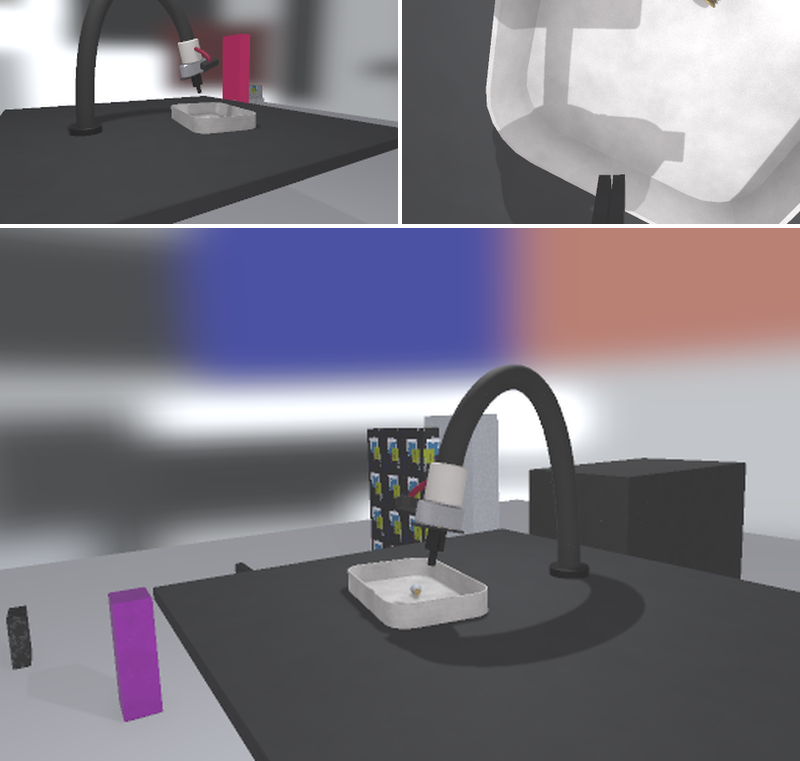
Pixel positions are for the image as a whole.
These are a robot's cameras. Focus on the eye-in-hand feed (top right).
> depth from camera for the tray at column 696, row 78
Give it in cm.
roughly 17.6 centimetres
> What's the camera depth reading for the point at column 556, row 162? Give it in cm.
roughly 20.9 centimetres
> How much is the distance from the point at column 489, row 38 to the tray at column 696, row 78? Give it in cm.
roughly 16.7 centimetres
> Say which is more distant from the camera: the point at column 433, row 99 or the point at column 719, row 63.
the point at column 433, row 99
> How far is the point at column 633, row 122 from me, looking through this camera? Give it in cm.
roughly 20.9 centimetres
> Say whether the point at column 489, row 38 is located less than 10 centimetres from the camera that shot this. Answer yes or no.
no
